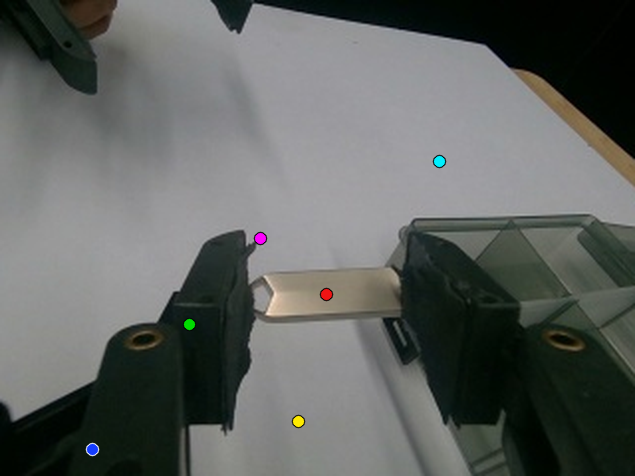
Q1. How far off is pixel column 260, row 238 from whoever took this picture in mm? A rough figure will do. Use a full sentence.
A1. From where the picture was taken, pixel column 260, row 238 is about 223 mm away.

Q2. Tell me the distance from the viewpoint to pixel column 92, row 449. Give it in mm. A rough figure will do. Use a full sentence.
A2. The distance from the camera to pixel column 92, row 449 is 45 mm.

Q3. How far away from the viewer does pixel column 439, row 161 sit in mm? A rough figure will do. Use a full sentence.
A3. Pixel column 439, row 161 has a depth from the camera of 330 mm.

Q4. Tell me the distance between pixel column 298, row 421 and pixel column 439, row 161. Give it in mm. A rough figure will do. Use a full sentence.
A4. In the real scene, pixel column 298, row 421 and pixel column 439, row 161 are separated by 230 mm, point to point.

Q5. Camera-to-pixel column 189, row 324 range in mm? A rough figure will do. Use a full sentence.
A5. The estimated depth of pixel column 189, row 324 from the camera is 69 mm.

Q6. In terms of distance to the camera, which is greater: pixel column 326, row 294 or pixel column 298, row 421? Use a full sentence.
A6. Comparing pixel column 326, row 294 with pixel column 298, row 421, the object at greater depth is pixel column 298, row 421.

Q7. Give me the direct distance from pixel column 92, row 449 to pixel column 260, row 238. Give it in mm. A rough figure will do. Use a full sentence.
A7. The Euclidean distance from pixel column 92, row 449 to pixel column 260, row 238 measures 179 mm.

